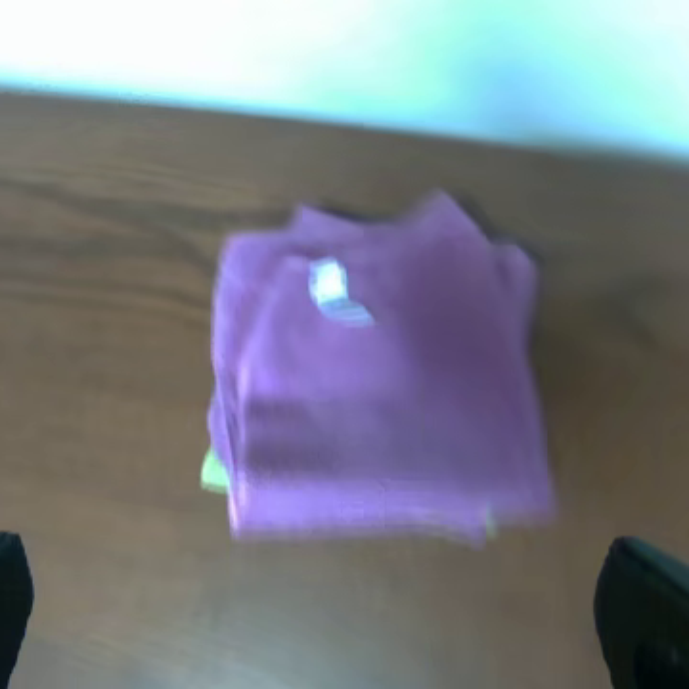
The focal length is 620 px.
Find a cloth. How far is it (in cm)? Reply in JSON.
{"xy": [376, 433], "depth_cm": 28.7}
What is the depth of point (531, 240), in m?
0.373
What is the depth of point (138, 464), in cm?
35.6
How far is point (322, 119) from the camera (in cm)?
42.1
